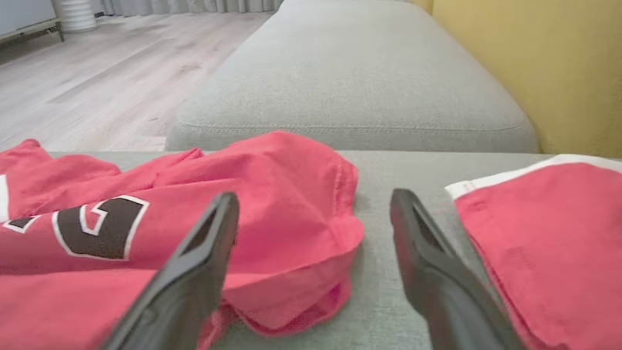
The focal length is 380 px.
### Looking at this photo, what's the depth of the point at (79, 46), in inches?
99.4 inches

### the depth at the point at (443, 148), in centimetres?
52.6 centimetres

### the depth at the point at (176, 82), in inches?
69.7 inches

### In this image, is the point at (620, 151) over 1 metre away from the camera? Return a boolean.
False

